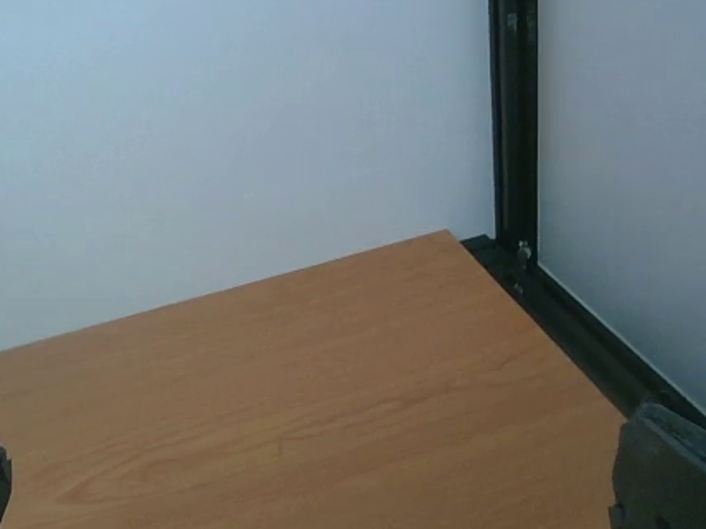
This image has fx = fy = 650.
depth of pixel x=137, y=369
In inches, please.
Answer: 20.2 in.
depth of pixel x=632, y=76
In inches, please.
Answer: 17.2 in.
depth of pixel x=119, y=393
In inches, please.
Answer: 19.4 in.
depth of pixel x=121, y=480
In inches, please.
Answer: 16.6 in.
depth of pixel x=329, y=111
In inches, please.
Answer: 21.2 in.
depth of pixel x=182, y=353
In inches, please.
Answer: 20.7 in.
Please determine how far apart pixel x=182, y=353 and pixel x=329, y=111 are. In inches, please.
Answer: 9.3 in.
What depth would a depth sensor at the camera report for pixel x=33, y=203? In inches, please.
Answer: 19.8 in.
